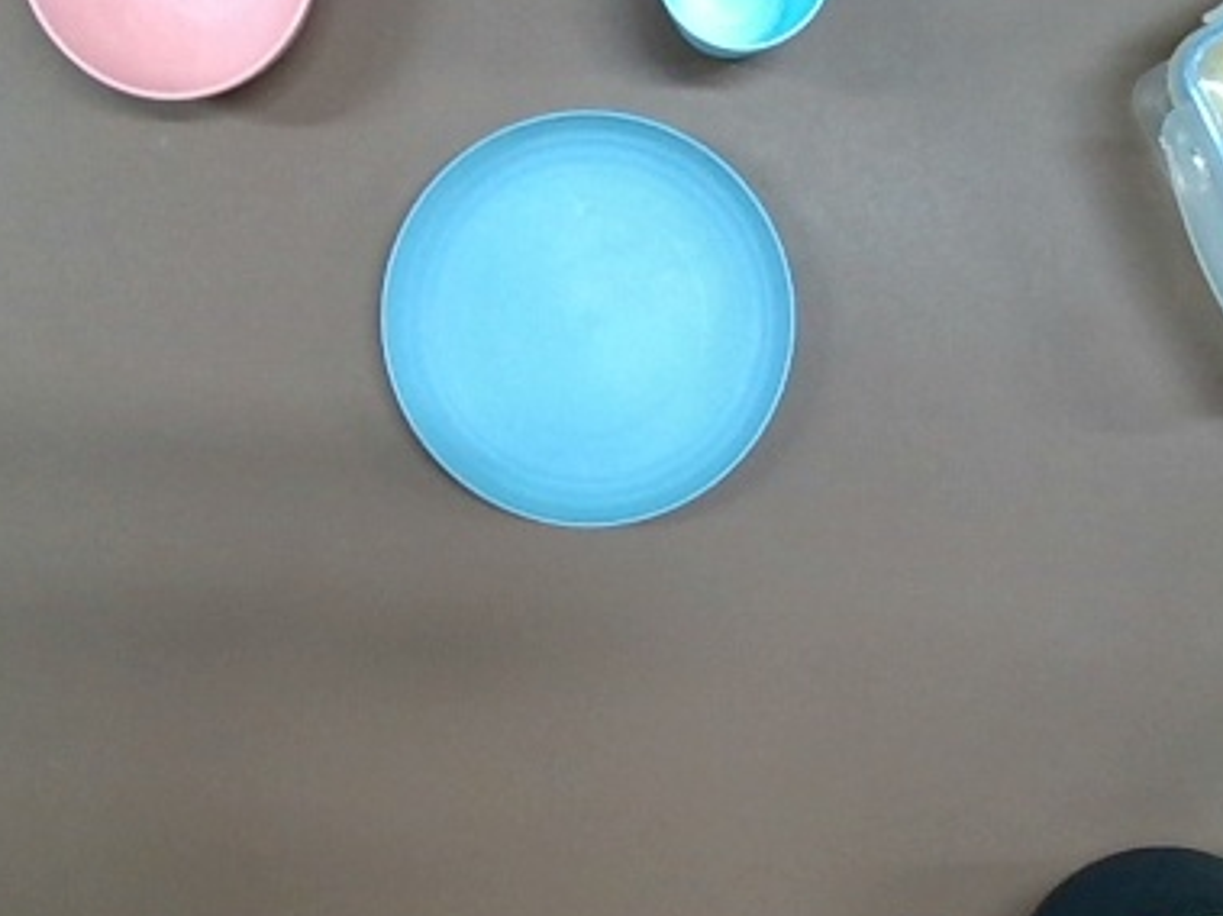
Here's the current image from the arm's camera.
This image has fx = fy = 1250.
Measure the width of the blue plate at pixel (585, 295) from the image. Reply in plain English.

Close to 7.8 inches.

